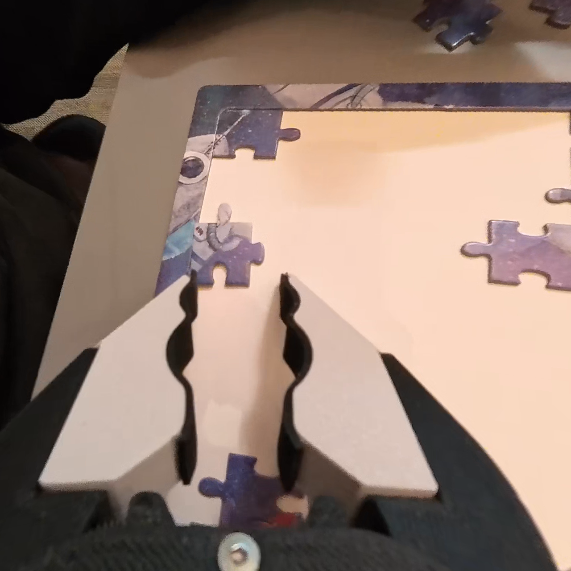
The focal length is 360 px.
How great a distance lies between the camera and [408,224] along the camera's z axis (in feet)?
0.541

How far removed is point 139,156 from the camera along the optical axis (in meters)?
0.184

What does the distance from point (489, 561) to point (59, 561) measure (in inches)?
2.42

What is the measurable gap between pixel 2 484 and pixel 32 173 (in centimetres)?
25.6

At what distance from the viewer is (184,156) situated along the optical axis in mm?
182

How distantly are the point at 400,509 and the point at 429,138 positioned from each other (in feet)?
0.534

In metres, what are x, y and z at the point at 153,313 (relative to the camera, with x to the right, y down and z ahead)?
(-0.040, 0.009, 0.102)

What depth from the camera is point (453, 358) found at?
0.146 meters

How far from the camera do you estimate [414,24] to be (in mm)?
199

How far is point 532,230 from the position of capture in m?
0.162

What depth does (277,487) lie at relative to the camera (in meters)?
0.132

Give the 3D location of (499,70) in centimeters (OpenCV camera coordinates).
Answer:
(9.6, -9.8, 18.8)

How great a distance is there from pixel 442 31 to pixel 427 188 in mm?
86

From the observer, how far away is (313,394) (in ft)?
0.263

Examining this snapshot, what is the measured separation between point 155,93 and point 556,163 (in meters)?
0.193

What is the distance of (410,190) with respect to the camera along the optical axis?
0.170m

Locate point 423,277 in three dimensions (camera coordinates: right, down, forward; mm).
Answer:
(55, -2, 157)
